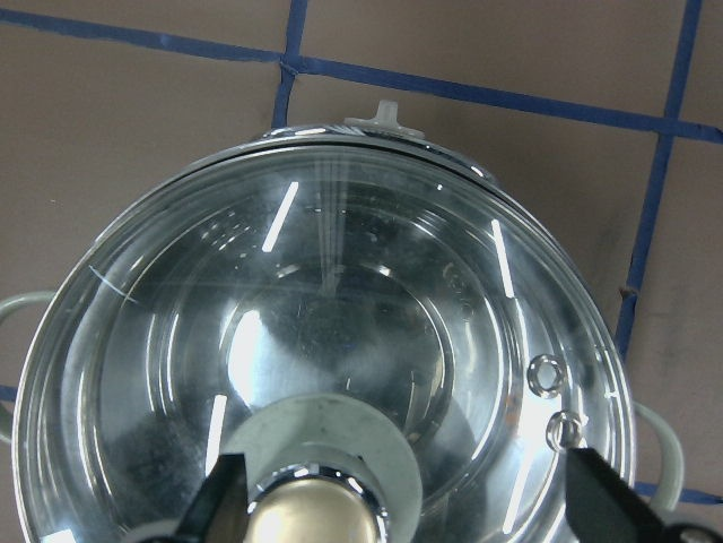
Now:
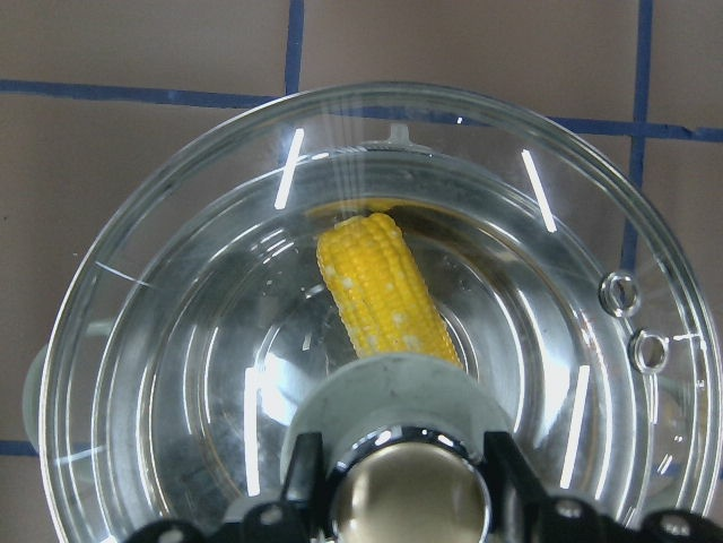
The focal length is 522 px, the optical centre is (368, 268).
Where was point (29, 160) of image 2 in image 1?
[12, 96]
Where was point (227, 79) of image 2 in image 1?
[225, 28]
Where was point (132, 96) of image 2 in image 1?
[122, 37]
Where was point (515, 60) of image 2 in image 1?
[542, 36]
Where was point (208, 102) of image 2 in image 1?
[202, 51]
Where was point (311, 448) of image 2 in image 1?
[222, 476]
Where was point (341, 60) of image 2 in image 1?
[350, 18]
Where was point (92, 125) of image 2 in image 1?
[78, 64]
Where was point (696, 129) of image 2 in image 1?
out of view
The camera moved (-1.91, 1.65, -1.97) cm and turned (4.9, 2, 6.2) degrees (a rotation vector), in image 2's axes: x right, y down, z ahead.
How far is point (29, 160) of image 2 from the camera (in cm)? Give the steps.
In image 1: (12, 96)
Lens distortion: small
With the camera's turn undone = (12, 96) rotated by (-4.9, -2, -6.2) degrees = (-22, 181)
Parallax in x = -22 - 29 = -51 px
Pixels from centre = -22 - 368 = -390 px
Depth = (focal length * move right - pixels from centre * move ahead) / parallax = (522 * (-1.91) - (-390) * (-1.97)) / (-51) = (-997.02 - 768.3) / (-51) = -1765.32 / (-51) = 34.6 cm
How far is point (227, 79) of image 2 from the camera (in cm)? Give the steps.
In image 1: (225, 28)
Lens distortion: small
With the camera's turn undone = (225, 28) rotated by (-4.9, -2, -6.2) degrees = (188, 95)
Parallax in x = 188 - 227 = -39 px
Pixels from centre = 188 - 368 = -180 px
Depth = (focal length * move right - pixels from centre * move ahead) / parallax = (522 * (-1.91) - (-180) * (-1.97)) / (-39) = (-997.02 - 354.6) / (-39) = -1351.62 / (-39) = 34.7 cm
